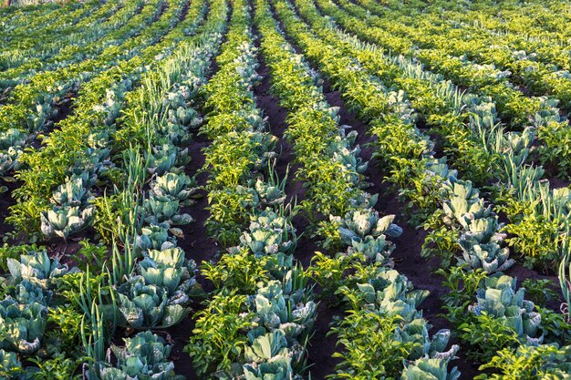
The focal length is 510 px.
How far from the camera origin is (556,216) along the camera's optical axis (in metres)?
4.15

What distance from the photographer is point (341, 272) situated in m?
3.70

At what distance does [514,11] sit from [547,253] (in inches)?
691

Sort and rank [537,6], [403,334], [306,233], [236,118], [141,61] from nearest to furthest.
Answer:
[403,334] → [306,233] → [236,118] → [141,61] → [537,6]

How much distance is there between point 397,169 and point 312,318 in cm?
272

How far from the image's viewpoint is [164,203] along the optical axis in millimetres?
4992

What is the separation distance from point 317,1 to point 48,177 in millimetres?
25998

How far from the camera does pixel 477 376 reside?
2.78 metres

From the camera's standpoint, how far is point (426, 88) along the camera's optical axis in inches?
292

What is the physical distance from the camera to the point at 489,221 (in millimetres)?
4238

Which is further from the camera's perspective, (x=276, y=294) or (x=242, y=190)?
(x=242, y=190)

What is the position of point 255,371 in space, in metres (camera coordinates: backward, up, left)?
(-2.93, -1.04, 0.17)

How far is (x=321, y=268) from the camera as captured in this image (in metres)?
3.70

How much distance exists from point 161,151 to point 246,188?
147cm

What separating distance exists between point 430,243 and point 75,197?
11.4 feet

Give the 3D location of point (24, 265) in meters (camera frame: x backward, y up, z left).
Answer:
(-3.81, -0.56, 1.95)

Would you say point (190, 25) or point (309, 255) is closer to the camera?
point (309, 255)

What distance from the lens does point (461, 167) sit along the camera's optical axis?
18.9 feet

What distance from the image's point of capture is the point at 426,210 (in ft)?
16.1

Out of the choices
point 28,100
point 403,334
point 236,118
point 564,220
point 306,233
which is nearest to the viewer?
point 403,334

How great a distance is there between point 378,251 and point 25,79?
9.09 metres

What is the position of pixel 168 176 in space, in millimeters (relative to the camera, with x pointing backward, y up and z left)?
(-5418, 145, 1241)

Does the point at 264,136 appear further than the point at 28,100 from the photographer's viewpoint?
No
